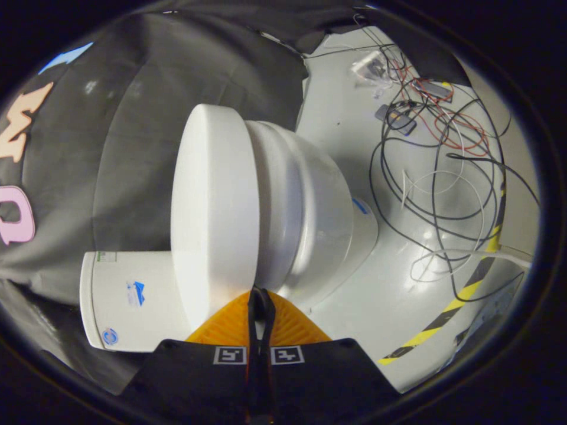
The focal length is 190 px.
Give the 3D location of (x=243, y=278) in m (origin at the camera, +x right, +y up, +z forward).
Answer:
(-0.027, -0.053, 0.125)

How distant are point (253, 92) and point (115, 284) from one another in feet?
2.681

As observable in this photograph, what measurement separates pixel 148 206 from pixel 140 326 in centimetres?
42.9

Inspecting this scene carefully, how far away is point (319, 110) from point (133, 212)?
75.6 centimetres

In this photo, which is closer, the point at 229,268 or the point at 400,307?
the point at 229,268

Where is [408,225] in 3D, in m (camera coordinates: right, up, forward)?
(0.291, -0.031, 0.380)

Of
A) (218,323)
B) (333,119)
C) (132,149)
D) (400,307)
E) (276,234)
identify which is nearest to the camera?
(218,323)

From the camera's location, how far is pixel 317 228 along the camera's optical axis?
5.96 inches

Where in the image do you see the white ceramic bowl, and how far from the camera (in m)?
(310, 212), 0.150 m

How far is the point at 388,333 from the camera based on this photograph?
0.345 m

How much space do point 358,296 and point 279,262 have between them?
16.12 inches

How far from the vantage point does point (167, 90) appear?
411 mm

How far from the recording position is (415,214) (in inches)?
14.48

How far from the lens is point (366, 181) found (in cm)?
47.3

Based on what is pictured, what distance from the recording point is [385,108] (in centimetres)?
40.9

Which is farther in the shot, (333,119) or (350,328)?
(333,119)

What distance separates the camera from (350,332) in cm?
42.3

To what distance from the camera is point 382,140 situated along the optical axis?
433 mm
